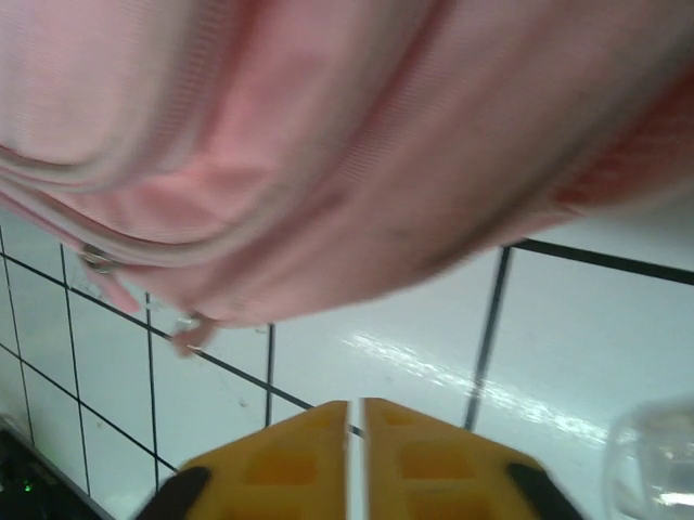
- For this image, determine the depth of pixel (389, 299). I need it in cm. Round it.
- Its depth is about 17 centimetres.
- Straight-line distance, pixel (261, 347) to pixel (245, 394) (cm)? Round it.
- Roughly 3 centimetres in a straight line.
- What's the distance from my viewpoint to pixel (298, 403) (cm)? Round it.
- Estimated at 21 centimetres.
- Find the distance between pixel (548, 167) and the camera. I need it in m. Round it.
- Roughly 0.11 metres.
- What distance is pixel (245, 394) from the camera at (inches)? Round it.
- Around 9 inches.
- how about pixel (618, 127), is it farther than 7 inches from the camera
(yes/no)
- No
